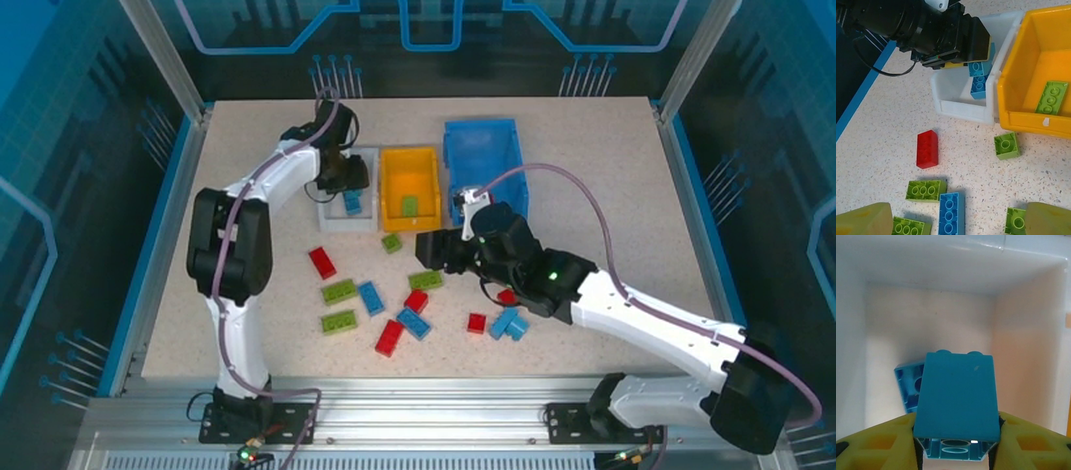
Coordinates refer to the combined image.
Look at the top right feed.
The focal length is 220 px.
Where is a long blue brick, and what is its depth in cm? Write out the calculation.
Location: (950, 215)
Edges: (939, 216), (964, 216)
Apparent span = 964 − 939 = 25 px
Real span ≈ 3.6 cm
Distance = focal length × real span / apparent span = 220 × 3.6 / 25 = 31.7 cm
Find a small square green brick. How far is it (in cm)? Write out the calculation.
Location: (1006, 145)
Edges: (1004, 134), (1008, 158)
Apparent span = √((1008 − 1004)² + (158 − 134)²) = 24 px
Real span ≈ 3.6 cm
Distance = focal length × real span / apparent span = 220 × 3.6 / 24 = 33.0 cm
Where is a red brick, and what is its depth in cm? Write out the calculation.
Location: (927, 148)
Edges: (927, 131), (927, 168)
Apparent span = 168 − 131 = 37 px
Real span ≈ 6.7 cm
Distance = focal length × real span / apparent span = 220 × 6.7 / 37 = 39.8 cm
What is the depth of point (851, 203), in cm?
44.5
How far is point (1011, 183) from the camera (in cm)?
30.6
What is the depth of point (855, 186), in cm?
46.5
